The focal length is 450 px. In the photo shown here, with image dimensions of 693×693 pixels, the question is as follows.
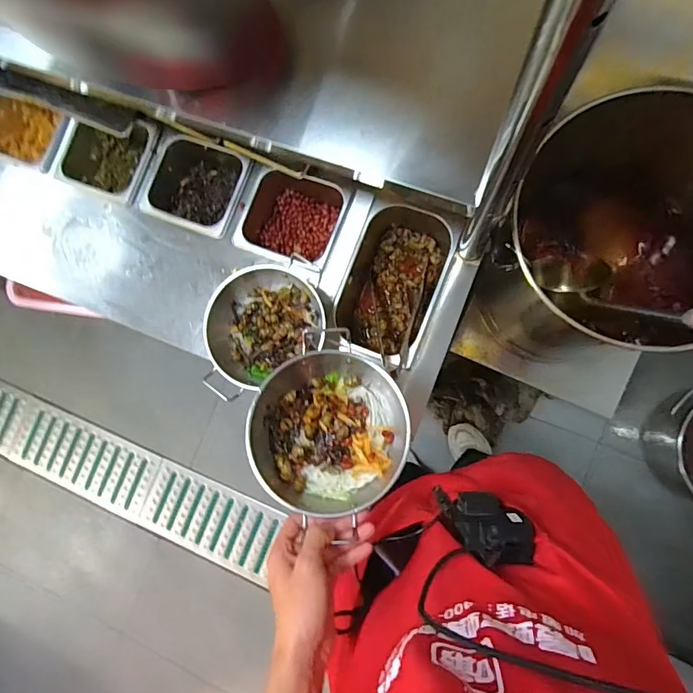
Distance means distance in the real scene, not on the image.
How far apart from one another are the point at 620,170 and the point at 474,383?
731 mm

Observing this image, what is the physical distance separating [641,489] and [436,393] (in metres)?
0.652

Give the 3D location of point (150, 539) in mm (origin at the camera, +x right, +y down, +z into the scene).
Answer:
(-676, 668, 1560)

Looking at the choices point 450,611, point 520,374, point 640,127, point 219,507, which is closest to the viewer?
point 450,611

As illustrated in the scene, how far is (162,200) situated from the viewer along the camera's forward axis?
816 millimetres

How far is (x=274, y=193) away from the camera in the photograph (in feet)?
2.733

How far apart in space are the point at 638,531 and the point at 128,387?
1.684 m

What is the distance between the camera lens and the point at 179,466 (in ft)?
5.063

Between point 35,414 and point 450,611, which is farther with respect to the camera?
point 35,414

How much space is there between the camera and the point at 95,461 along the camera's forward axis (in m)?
1.616

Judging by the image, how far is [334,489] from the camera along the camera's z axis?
0.542 metres

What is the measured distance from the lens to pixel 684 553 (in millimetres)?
1277

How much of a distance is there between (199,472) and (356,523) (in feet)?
3.885

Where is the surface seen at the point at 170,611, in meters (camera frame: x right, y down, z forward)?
(-0.616, 0.925, 1.578)

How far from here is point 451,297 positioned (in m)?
0.716

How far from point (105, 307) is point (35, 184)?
27.7 cm

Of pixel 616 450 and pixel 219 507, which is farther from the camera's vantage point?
pixel 219 507

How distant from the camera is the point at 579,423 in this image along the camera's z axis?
4.466 ft

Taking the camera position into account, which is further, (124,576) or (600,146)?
(124,576)

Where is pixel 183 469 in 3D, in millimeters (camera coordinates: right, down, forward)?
(-565, 424, 1560)

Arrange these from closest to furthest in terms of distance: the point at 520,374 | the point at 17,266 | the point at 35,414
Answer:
the point at 17,266, the point at 520,374, the point at 35,414

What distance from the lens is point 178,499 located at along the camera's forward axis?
1551 millimetres

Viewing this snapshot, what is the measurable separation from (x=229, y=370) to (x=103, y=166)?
0.531 metres
